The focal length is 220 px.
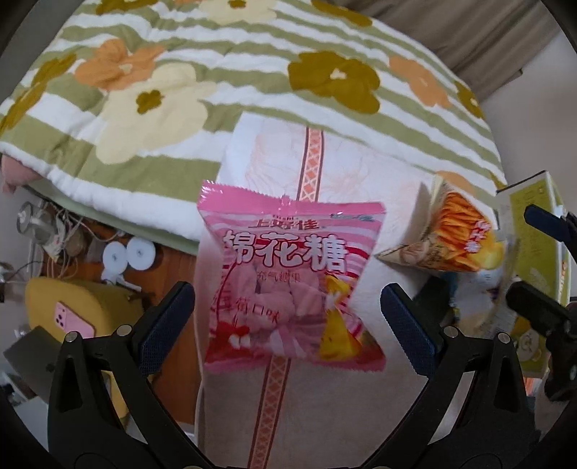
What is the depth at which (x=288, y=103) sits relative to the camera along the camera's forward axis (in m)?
0.411

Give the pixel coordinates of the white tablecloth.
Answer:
[325, 408]

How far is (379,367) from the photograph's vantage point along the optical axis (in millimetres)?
109

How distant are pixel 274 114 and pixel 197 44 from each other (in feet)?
1.156

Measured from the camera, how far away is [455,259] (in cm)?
12.4

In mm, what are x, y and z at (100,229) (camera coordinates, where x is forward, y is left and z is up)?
(696, 812, -33)

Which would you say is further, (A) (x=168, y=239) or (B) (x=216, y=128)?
(A) (x=168, y=239)

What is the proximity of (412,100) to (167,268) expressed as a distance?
105.2 cm

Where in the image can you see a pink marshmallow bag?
[289, 278]

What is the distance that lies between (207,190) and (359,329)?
126 millimetres

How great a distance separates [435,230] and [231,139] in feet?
0.600

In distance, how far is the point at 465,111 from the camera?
65.2cm

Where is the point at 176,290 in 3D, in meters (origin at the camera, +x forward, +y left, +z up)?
(0.089, 0.051, -0.032)

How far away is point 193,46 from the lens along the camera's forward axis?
41.5 centimetres

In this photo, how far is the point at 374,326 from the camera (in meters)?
0.168

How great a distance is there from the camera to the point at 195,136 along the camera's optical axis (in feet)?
1.094

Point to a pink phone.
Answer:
(72, 321)

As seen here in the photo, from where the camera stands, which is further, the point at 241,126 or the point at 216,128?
the point at 216,128

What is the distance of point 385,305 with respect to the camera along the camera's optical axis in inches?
3.91

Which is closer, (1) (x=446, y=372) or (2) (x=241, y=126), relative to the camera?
(1) (x=446, y=372)
